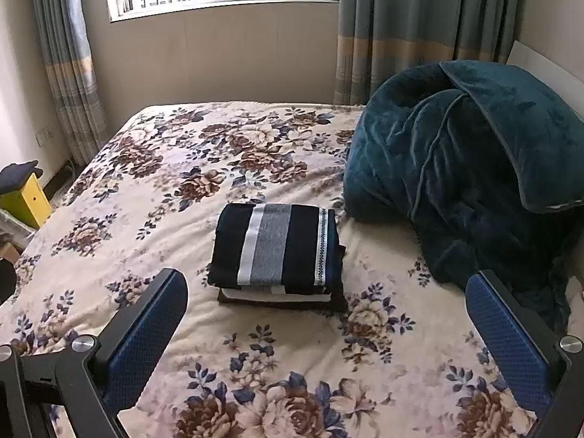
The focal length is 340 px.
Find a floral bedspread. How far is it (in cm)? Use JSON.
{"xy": [274, 377], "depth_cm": 56.5}
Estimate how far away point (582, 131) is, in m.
0.706
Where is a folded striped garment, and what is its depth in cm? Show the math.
Location: (277, 252)
Edge pixels: (213, 249), (342, 260)
Span in pixels = sqrt((342 - 213)^2 + (260 - 249)^2) = 129 px
True span: about 27.8 cm
Depth = focal length * true span / span in pixels = 340 * 27.8 / 129 = 73.3 cm
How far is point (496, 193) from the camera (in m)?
0.763
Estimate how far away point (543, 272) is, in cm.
69.3
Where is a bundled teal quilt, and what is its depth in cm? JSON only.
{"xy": [470, 165], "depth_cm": 80.6}
